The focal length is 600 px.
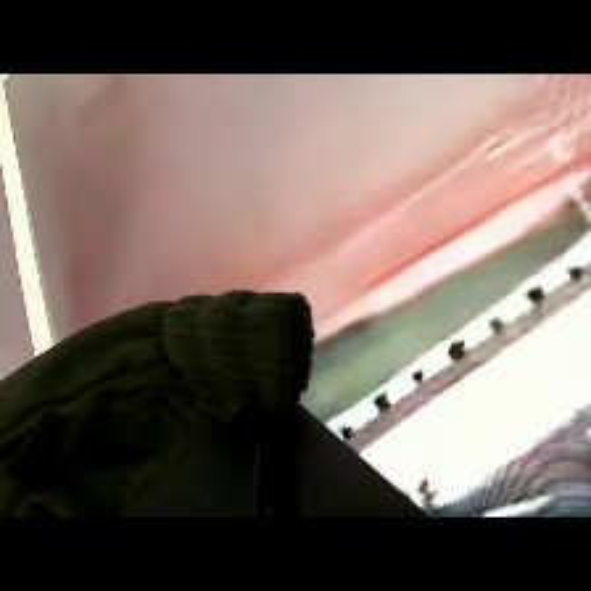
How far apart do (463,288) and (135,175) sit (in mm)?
236

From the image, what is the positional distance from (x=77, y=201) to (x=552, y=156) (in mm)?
314

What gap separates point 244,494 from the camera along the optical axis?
0.362 ft

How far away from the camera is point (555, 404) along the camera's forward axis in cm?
24.5

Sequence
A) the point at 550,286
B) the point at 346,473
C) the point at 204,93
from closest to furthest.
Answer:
the point at 346,473
the point at 550,286
the point at 204,93

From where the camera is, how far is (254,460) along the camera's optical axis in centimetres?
12.6

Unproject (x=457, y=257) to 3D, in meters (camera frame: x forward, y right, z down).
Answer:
(0.276, 0.091, -0.032)

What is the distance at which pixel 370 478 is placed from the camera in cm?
11.6

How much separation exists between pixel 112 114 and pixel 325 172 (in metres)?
0.19

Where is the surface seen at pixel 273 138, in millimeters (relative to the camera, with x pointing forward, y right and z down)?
(344, 9, -107)

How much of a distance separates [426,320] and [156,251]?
18.2 cm

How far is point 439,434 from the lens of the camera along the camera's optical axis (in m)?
0.27

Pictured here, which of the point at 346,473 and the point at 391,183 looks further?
the point at 391,183

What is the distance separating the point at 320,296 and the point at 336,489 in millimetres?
209

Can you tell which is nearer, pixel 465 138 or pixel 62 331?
pixel 465 138

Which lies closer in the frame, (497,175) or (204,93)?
(497,175)

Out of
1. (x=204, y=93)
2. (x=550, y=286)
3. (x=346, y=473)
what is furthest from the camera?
(x=204, y=93)

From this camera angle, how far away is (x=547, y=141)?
26.0 cm

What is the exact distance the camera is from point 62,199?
45.1 cm

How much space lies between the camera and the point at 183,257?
373 mm

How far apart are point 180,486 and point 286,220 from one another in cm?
23.8

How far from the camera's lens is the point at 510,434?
25.2 centimetres

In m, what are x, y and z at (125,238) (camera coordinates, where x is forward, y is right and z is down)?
(0.406, -0.089, -0.059)
